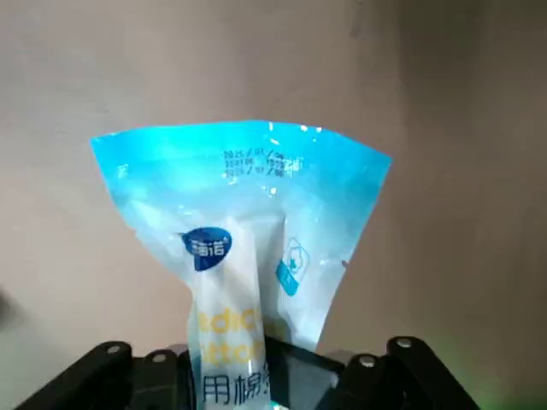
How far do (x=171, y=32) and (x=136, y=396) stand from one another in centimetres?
20.8

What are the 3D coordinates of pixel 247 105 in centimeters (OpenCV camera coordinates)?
(-2.0, -7.3, 23.8)

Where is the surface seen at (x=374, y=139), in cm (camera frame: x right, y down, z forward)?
(7.6, -5.1, 25.1)

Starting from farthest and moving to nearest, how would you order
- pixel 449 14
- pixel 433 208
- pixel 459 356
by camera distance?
pixel 459 356
pixel 433 208
pixel 449 14

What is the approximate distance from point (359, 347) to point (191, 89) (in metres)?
0.339

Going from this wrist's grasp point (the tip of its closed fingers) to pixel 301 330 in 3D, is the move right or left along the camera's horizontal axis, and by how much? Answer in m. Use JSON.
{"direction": "right", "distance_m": 0.018}

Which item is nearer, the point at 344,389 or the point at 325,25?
the point at 344,389

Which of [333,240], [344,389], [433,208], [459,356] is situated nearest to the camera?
[344,389]

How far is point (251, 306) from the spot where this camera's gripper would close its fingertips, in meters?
0.058

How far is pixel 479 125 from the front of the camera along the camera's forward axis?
24.5 cm

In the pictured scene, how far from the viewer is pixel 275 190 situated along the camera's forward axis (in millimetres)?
109

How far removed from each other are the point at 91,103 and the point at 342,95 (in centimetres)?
18.0

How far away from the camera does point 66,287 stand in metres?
0.339

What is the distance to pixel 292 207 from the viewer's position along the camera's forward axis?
111 mm

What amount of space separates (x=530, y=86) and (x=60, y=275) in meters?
0.434

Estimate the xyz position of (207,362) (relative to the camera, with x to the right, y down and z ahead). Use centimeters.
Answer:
(-2.0, 4.7, 9.8)

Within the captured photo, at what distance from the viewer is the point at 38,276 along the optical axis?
330mm

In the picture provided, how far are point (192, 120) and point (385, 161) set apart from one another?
0.175m

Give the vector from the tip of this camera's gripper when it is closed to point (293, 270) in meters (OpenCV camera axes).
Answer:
(0.015, -0.033, -0.042)

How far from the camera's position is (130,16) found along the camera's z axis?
0.207m

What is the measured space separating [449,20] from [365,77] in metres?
0.060

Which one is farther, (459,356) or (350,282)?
(459,356)

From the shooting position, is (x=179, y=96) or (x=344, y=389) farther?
(x=179, y=96)

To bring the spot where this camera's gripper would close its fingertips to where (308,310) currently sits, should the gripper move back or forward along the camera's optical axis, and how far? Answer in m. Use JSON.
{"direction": "back", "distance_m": 0.042}

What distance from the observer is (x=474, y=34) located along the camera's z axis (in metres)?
0.212

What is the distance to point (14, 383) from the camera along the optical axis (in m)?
0.437

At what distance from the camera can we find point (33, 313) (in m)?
0.361
